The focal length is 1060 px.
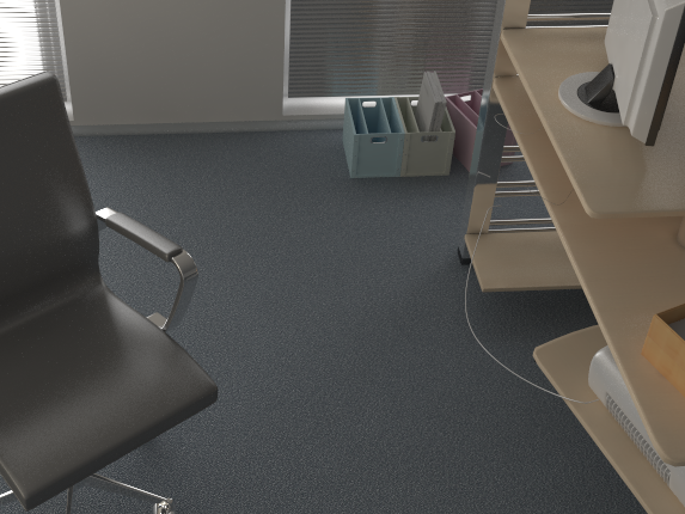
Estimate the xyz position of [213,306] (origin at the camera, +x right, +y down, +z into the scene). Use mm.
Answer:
(-408, 156, 3343)

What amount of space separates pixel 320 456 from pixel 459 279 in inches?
34.4

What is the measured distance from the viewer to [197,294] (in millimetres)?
3378

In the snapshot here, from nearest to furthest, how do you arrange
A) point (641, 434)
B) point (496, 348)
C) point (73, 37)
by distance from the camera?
point (641, 434) < point (496, 348) < point (73, 37)

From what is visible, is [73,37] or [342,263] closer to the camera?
[342,263]

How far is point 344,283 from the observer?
136 inches

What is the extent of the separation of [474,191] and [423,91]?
2.25 ft

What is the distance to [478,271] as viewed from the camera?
3332mm

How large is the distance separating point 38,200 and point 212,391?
594 millimetres

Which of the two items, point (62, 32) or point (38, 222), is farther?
point (62, 32)

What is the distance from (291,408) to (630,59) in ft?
4.38

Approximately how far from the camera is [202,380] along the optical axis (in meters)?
2.38

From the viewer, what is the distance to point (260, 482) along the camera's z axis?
9.33 ft

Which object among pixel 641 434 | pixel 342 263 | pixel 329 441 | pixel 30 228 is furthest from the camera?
pixel 342 263

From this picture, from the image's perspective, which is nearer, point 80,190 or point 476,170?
point 80,190

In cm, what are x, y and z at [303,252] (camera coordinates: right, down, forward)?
(-13, -1, 356)

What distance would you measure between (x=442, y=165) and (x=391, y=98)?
0.32 m

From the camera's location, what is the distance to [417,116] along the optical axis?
3.98m

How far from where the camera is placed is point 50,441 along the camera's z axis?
2.22 meters

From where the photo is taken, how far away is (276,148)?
4014mm

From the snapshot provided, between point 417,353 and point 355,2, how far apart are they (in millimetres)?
1406

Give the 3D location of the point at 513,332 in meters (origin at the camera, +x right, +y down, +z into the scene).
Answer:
(0.53, 0.23, 3.33)

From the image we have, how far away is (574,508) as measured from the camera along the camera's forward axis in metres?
2.85
